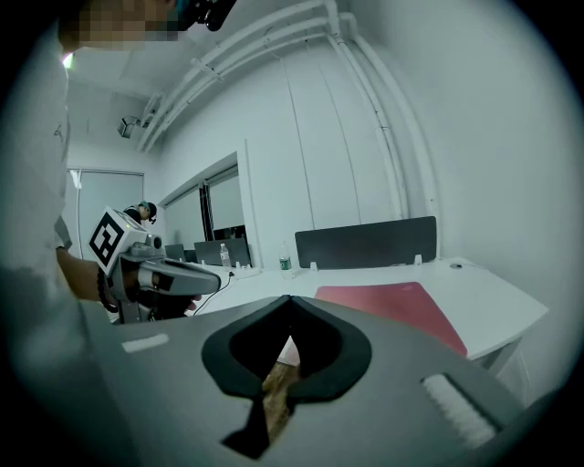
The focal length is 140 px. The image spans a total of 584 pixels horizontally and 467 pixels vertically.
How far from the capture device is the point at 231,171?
136.9 centimetres

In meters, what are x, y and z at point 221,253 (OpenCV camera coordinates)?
(-0.577, 0.199, 1.046)

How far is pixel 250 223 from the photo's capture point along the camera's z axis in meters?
1.091

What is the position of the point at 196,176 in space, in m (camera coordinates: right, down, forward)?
(-1.146, -0.629, 1.409)

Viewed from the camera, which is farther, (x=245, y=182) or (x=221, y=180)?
(x=221, y=180)

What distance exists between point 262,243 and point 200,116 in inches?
75.26

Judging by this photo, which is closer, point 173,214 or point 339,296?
point 339,296

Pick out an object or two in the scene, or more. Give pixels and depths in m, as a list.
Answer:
- mat [391,300]: 0.395 m

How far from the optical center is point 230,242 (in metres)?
1.088

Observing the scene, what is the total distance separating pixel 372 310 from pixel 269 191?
37.70 inches

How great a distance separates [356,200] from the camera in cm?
80.3

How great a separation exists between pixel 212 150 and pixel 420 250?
192.5 centimetres

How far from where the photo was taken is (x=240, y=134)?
1.080 metres

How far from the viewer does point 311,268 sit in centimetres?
82.8

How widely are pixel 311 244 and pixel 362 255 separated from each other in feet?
0.982

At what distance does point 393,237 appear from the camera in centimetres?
62.6

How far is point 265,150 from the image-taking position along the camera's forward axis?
1000mm

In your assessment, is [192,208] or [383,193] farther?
[192,208]
